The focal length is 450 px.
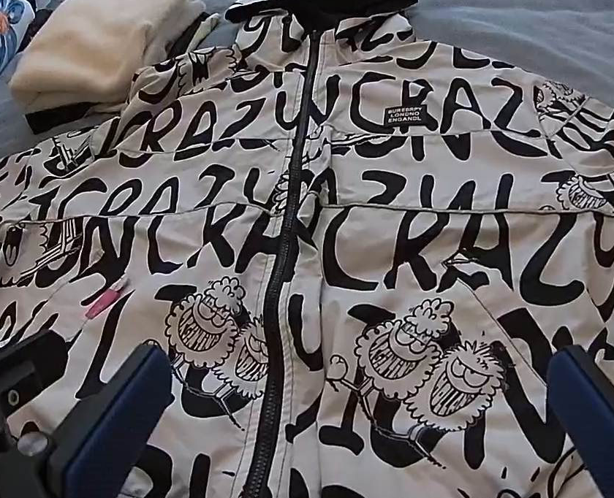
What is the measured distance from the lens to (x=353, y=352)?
283 mm

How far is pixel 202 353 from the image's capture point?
0.314 metres

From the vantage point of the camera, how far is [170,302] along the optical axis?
32.8cm

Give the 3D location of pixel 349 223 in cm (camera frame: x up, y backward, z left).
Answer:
(2.0, -36.4, -3.5)

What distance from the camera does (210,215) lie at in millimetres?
397

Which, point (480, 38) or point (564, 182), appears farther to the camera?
point (480, 38)

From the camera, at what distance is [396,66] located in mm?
502

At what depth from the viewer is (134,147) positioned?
490mm

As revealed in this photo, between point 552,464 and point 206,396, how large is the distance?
0.697 feet

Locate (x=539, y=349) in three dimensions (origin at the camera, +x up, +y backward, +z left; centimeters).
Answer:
(-6.5, -24.9, -14.3)

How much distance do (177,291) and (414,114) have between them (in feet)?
0.962

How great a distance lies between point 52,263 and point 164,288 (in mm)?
166

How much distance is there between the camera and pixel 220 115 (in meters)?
0.515

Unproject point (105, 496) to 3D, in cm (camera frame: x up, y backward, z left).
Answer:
(-5.0, -7.5, 4.2)

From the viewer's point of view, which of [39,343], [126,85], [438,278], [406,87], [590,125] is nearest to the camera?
[39,343]

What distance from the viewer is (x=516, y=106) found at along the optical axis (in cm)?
42.1

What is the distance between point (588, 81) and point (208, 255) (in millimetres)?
468

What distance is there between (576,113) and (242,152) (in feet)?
1.178

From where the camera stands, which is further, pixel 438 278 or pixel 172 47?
pixel 172 47

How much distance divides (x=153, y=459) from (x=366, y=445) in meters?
0.129

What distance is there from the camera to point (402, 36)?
51.8 centimetres

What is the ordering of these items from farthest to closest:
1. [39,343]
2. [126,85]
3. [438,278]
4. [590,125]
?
[126,85] → [590,125] → [438,278] → [39,343]

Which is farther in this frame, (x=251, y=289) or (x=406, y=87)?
(x=406, y=87)
